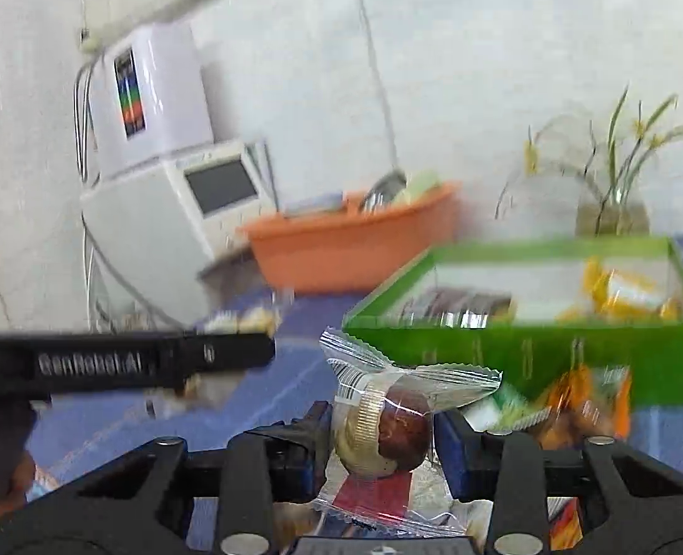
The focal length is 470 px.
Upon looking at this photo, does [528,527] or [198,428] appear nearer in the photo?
[528,527]

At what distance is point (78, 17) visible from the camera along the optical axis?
3.409 ft

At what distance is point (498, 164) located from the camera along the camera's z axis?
734mm

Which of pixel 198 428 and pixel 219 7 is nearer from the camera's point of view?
pixel 198 428

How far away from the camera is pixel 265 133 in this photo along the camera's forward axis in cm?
96.6

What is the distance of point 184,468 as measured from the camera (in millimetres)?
82

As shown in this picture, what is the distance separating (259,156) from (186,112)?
0.622ft

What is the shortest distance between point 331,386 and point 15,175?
102.8cm

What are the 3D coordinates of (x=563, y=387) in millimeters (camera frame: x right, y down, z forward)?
(140, 70, 267)

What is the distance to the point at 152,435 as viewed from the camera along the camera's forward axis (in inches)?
15.88

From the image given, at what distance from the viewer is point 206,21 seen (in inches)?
37.13

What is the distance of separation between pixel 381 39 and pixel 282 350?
57.8 centimetres

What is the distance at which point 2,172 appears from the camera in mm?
907

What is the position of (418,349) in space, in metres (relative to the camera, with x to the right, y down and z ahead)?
(0.059, 0.055, 0.348)

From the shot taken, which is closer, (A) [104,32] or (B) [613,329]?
(B) [613,329]

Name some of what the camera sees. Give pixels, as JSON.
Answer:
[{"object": "clear-wrapped round sweet", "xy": [390, 434]}]

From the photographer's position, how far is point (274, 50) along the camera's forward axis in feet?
2.90

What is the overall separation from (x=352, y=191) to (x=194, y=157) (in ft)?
1.05
